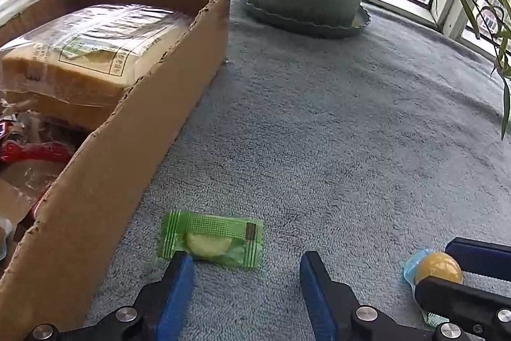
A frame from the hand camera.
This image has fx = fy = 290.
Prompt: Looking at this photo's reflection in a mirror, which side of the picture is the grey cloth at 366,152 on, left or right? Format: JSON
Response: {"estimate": "left"}

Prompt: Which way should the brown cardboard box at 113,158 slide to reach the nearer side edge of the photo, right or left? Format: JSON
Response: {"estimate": "left"}

